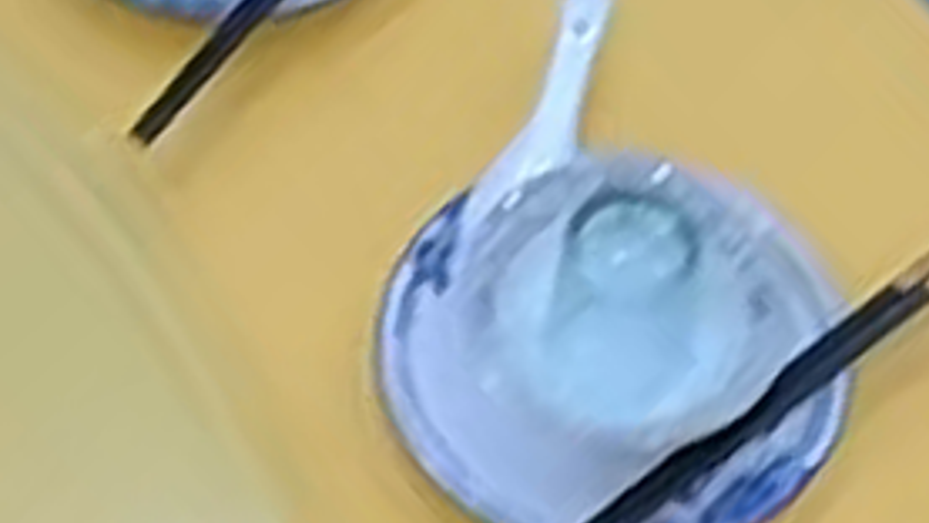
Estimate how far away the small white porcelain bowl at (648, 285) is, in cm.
76.0
